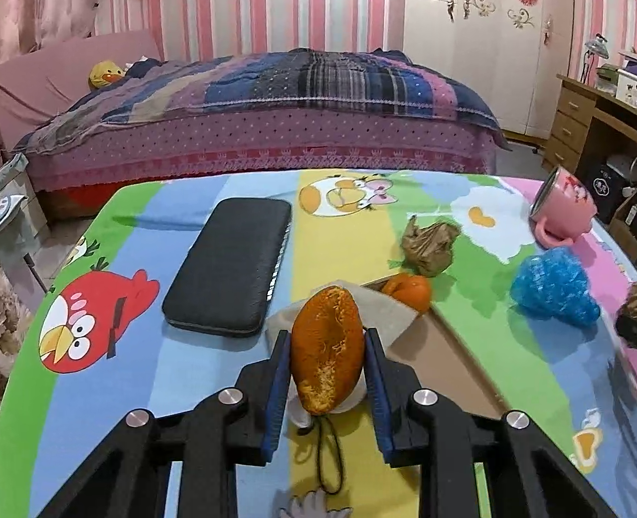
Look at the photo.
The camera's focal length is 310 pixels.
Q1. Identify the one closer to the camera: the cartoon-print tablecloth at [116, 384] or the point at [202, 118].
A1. cartoon-print tablecloth at [116, 384]

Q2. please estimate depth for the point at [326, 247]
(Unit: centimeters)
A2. 28.3

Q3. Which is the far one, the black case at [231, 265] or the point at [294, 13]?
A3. point at [294, 13]

